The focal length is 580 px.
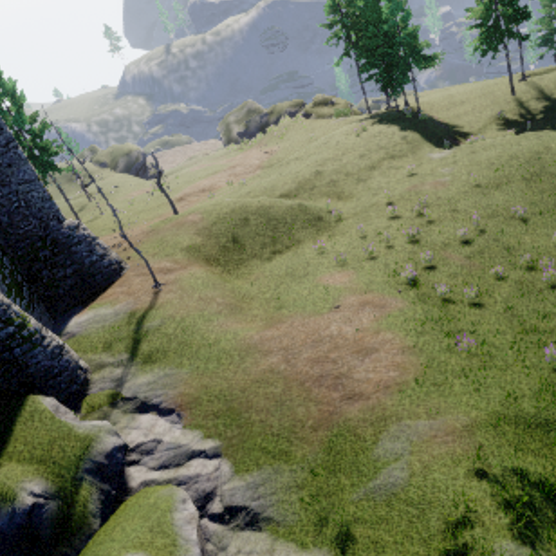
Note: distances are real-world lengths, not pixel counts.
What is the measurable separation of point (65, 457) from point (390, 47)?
42.5 meters

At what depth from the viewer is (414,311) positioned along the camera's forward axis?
21.9m

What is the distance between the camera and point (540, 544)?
11.4 metres

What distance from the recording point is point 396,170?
38.1 m

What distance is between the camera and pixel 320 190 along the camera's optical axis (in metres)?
39.4

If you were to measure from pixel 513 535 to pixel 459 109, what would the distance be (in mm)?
45513

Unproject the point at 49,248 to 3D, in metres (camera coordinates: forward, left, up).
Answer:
(31.19, 11.26, 1.24)

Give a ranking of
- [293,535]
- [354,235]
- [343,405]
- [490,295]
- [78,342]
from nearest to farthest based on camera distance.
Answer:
[293,535] → [343,405] → [490,295] → [78,342] → [354,235]

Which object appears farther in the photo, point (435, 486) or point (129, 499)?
point (129, 499)

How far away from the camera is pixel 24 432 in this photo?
20.1 meters

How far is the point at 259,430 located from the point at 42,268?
56.8ft

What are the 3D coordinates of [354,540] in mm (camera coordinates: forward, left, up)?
(13674, -1925, -6633)

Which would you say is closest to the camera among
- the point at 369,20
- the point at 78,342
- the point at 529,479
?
the point at 529,479

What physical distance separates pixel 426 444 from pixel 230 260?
62.7ft

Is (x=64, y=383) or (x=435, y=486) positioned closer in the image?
(x=435, y=486)

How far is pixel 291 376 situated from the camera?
2024 centimetres

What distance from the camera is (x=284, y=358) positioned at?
21274 millimetres

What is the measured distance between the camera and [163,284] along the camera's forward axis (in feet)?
95.6

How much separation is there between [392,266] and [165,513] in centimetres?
1521

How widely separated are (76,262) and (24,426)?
12.8 m

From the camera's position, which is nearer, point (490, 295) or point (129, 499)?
point (129, 499)

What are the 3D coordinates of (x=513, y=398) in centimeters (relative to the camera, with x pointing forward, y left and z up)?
(1590, -690, -350)

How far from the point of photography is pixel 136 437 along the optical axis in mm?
20395
